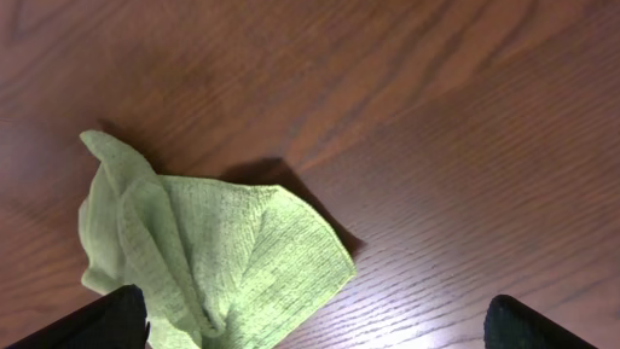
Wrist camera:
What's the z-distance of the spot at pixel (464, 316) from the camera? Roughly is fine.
About 27 cm.
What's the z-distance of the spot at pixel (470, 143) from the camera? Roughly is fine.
About 25 cm.
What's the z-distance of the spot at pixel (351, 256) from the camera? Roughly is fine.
About 29 cm.
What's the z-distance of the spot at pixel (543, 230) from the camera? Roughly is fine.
About 25 cm.
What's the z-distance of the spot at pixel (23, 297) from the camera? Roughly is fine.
About 43 cm.
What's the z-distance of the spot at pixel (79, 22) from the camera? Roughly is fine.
About 34 cm.
